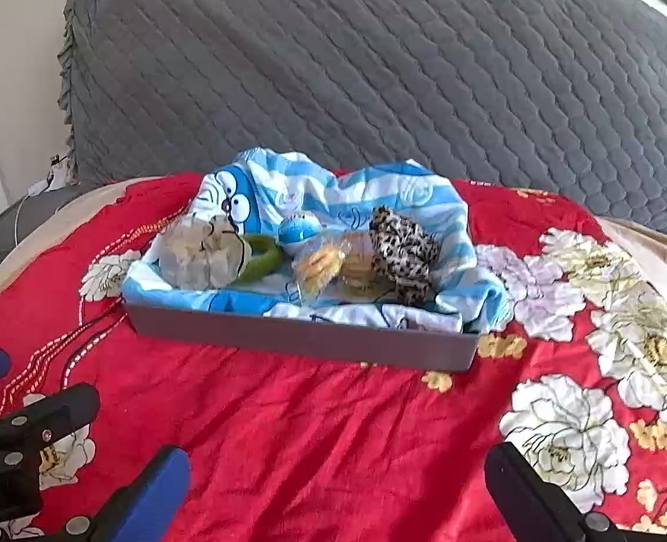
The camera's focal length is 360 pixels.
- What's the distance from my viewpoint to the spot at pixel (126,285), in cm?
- 27.7 cm.
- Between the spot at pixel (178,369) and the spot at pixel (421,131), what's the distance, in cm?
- 56.1 cm.
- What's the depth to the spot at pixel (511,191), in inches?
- 20.4 in.
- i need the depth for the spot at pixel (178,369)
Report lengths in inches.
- 10.5 in.
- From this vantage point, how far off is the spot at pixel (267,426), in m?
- 0.216 m.
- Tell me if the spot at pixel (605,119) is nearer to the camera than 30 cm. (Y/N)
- N.
